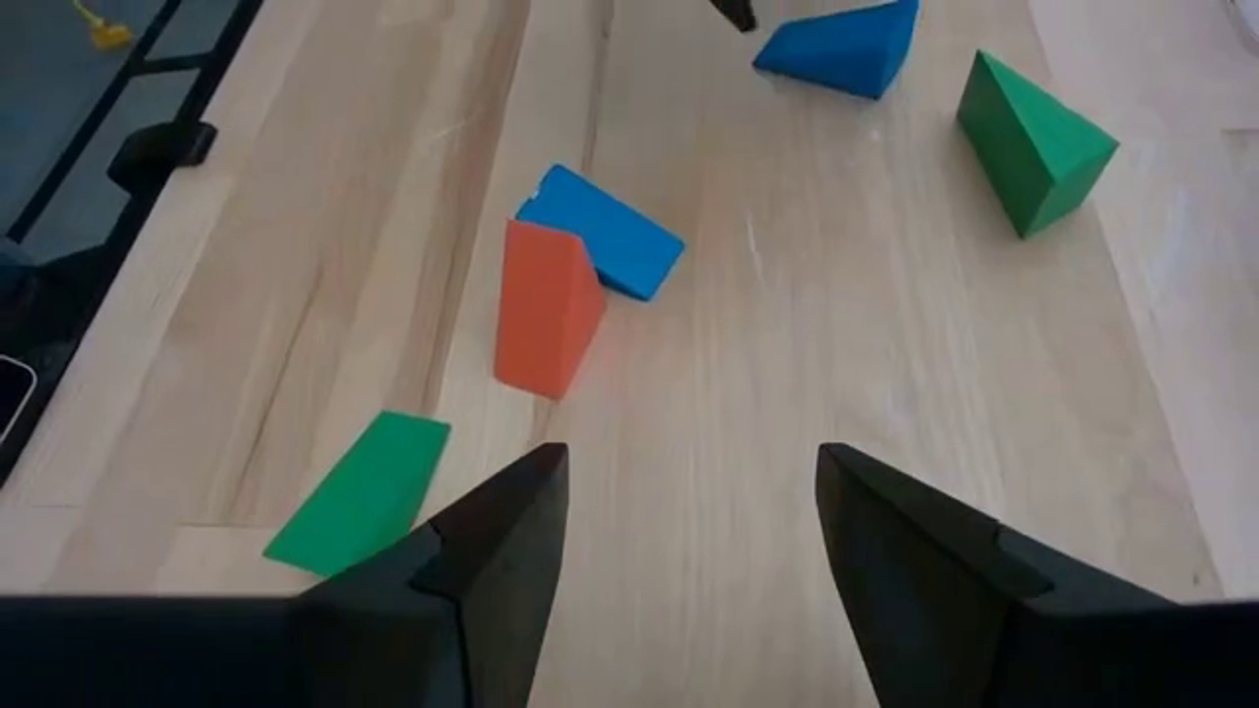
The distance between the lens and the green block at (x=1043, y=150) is 0.201 m.
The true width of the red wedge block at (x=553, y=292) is 0.036 m.
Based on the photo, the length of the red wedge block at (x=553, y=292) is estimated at 0.057 m.
